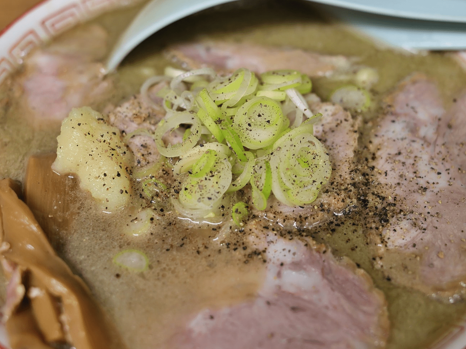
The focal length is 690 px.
Jaw opening for the sliced green onion seen at <298, 168>?

0.7in

Report the point-to-point distance between the sliced chashu pork seen at <448, 184> and the sliced green onion seen at <298, 168>.

1.9in

